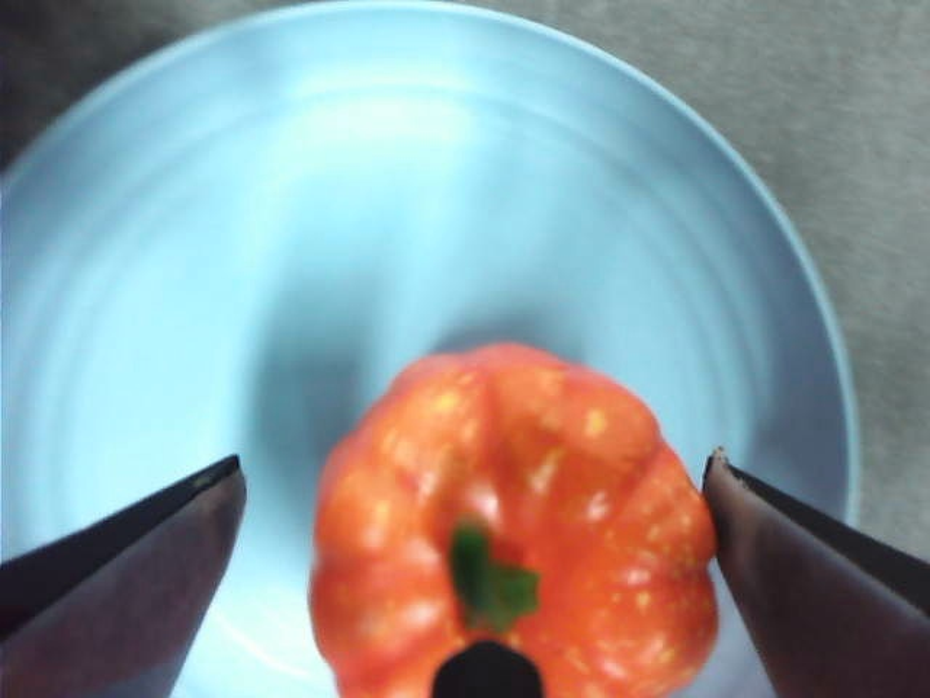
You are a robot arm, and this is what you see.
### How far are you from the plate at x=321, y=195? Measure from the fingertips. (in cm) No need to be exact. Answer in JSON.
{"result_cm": 8}

